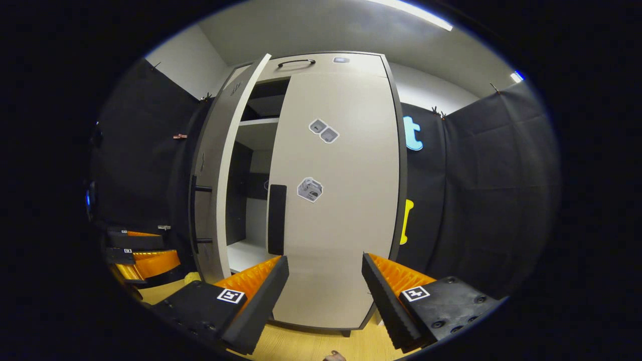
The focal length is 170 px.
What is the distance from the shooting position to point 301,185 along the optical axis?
10.71 inches

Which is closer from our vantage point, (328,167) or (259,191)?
(328,167)

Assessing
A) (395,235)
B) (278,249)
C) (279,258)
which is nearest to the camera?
(279,258)

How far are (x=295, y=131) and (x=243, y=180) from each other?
1.305 ft

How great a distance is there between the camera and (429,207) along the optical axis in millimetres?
769

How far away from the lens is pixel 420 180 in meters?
0.785

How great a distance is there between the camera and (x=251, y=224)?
586mm

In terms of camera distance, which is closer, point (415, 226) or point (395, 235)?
point (395, 235)

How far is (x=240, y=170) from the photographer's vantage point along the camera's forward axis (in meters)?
0.542

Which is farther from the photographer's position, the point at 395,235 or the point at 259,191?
the point at 259,191

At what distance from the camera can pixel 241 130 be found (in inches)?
15.67

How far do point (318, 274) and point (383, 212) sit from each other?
0.589ft

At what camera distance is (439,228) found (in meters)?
0.761

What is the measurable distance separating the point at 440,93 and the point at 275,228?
5.488 ft

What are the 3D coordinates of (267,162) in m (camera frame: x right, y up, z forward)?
(-0.216, 0.099, 0.597)

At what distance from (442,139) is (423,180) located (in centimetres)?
40.6

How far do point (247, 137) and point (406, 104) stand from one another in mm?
1051

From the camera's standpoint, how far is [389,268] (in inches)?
4.06

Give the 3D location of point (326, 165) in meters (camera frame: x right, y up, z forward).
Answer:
(0.007, 0.038, 0.273)

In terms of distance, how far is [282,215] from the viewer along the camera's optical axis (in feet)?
0.779

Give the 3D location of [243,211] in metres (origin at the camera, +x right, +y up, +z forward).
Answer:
(-0.313, -0.123, 0.576)

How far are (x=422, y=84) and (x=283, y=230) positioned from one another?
5.286 ft

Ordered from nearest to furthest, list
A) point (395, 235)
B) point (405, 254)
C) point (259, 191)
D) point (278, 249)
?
point (278, 249), point (395, 235), point (259, 191), point (405, 254)
